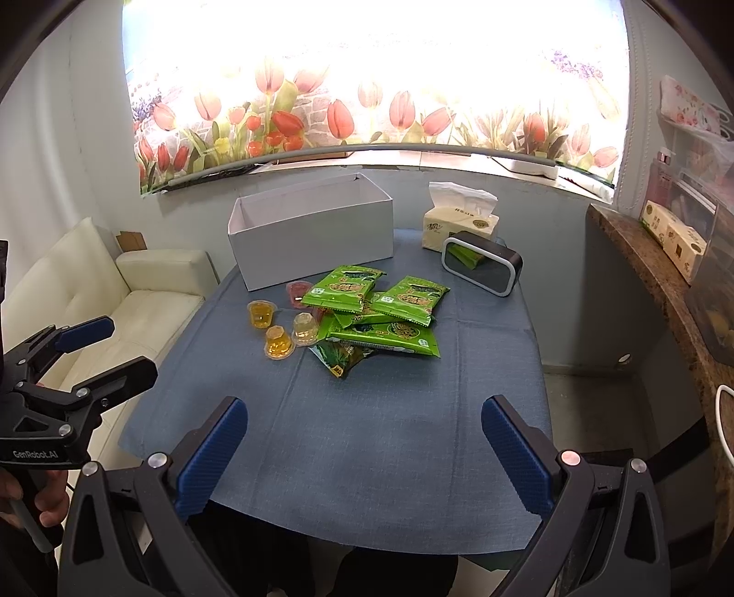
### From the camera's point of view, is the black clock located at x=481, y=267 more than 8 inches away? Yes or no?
Yes.

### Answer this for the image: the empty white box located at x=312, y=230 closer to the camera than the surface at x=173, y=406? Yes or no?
No.

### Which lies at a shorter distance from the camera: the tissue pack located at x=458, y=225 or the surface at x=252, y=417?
The surface at x=252, y=417.

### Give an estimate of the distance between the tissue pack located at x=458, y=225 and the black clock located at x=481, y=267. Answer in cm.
9.7 centimeters.

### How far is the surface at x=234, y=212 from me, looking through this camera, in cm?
49.9 centimeters.

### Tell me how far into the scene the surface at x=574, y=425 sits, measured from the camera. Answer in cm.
81.8 centimeters.

